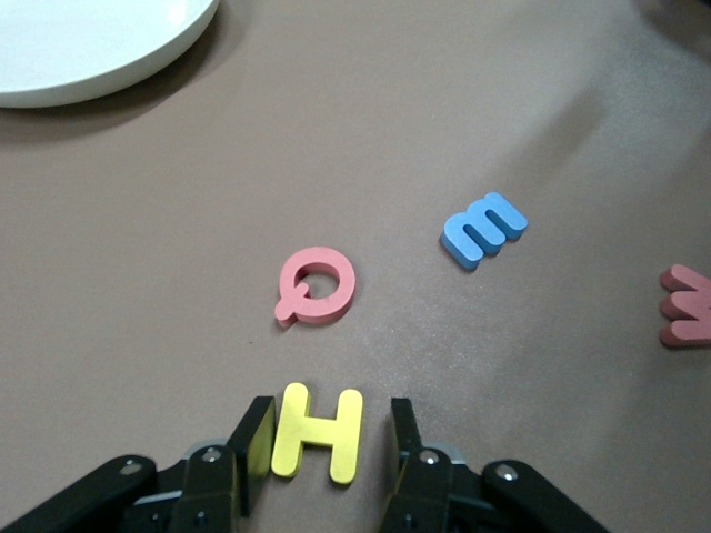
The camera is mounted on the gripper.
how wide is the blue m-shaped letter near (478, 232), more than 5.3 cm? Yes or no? No
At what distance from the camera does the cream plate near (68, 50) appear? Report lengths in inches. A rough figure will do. 10 in
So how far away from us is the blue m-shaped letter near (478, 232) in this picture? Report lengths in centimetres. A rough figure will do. 19 cm
